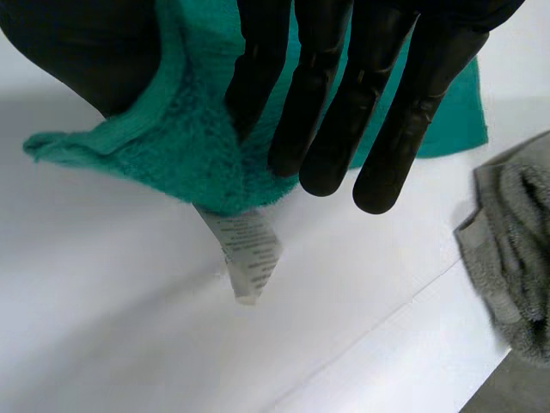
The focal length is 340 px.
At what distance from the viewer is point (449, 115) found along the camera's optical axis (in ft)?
1.037

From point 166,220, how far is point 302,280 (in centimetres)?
10.0

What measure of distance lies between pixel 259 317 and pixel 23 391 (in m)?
0.127

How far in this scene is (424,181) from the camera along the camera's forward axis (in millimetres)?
297

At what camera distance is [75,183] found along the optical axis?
0.179 metres

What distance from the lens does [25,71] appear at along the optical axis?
171 mm

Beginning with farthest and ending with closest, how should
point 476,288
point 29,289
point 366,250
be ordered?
point 476,288
point 366,250
point 29,289

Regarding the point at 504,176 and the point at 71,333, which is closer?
the point at 71,333

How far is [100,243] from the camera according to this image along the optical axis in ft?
0.594

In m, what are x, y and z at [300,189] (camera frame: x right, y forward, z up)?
(0.020, 0.235, 0.010)

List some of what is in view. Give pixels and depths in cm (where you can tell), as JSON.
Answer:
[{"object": "white tag", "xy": [245, 249]}, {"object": "green towel", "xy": [180, 145]}, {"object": "grey towel", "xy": [516, 249], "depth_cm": 29.8}]

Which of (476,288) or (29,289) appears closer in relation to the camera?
(29,289)

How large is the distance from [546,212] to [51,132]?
1.176 ft

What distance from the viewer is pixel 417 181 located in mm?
292

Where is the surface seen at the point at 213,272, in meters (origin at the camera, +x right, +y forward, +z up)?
(-0.036, 0.208, -0.042)

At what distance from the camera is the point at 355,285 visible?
0.833ft

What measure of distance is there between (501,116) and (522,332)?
0.221 m

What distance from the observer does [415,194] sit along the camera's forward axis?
290 millimetres
